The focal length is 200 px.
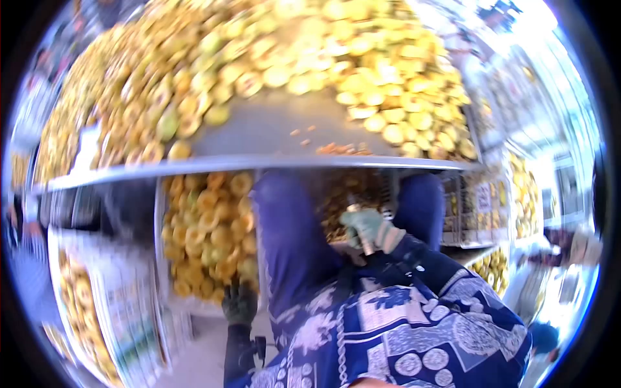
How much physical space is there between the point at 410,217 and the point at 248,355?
535mm

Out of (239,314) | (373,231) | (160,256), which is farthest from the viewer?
(160,256)

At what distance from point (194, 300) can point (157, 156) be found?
1.502ft

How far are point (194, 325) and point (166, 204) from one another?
0.603 metres

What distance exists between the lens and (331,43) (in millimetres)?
381

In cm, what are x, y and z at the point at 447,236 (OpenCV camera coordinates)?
(63.0, 19.6, 69.4)

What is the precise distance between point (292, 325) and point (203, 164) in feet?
1.395

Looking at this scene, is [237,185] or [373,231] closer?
[373,231]

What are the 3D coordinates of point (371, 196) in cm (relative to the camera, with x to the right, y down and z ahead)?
(25.1, 1.6, 71.9)

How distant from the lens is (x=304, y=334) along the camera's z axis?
24.3 centimetres

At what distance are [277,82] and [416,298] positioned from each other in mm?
570

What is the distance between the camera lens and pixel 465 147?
486mm

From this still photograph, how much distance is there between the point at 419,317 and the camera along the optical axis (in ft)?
0.650

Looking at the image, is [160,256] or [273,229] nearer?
[273,229]

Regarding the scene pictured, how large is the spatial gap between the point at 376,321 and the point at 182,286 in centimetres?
57.4

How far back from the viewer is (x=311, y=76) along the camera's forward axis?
44.7 centimetres

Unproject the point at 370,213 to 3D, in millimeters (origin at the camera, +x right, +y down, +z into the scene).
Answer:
(140, 45, 404)

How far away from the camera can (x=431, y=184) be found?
1.466ft

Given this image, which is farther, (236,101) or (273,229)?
(236,101)

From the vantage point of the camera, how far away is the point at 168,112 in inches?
15.50

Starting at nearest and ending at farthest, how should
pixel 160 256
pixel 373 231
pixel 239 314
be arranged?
pixel 373 231 < pixel 239 314 < pixel 160 256

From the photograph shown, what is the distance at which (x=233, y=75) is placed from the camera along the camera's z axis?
0.436 metres

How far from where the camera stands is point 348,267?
44.7 centimetres
